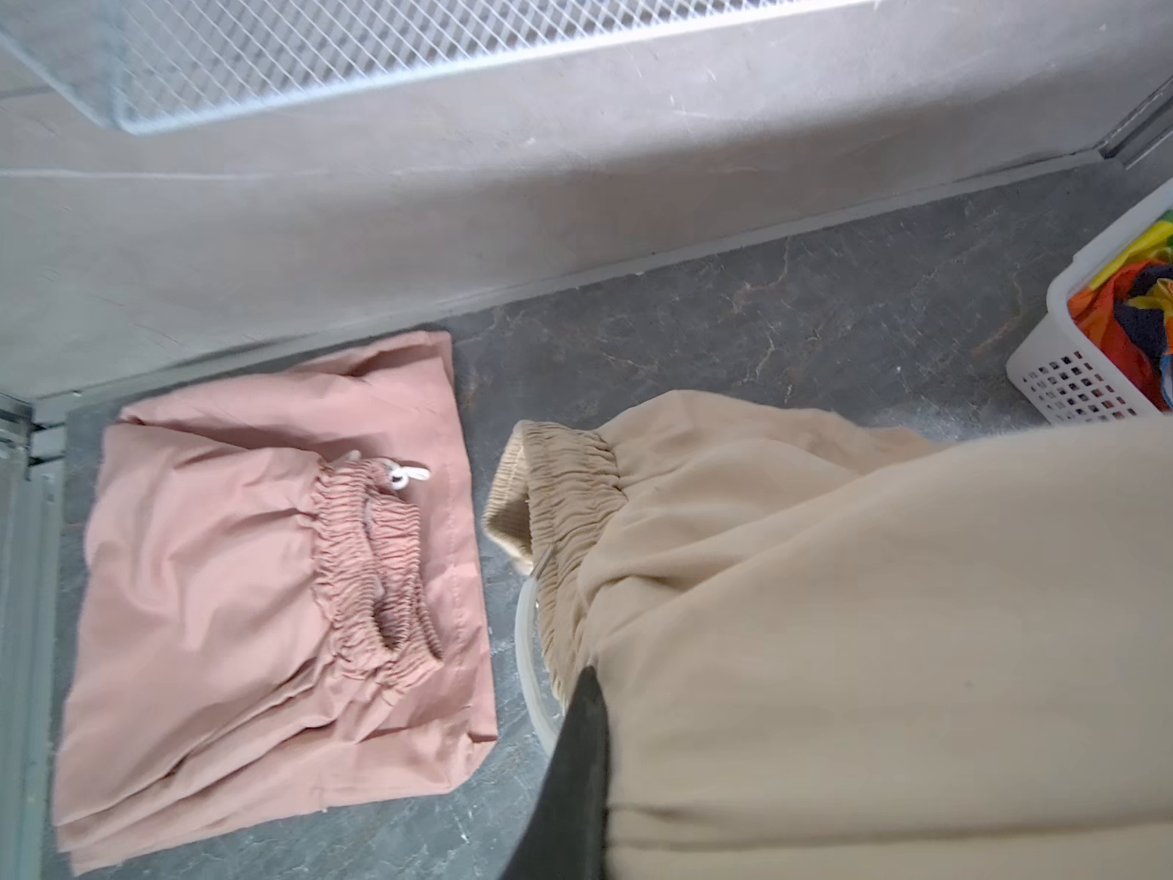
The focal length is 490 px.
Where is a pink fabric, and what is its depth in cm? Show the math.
Pixel: (283, 686)
Endpoints: (208, 383), (303, 812)
Size in pixels = √((303 − 208)² + (812 − 383)²) = 439 px
Physical size ≈ 31.9 cm
Distance from the camera = focal length × physical size ÷ size in pixels = 490 × 31.9 ÷ 439 = 35.6 cm
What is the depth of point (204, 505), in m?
0.36
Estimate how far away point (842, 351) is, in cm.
47.6
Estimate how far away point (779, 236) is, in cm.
51.4
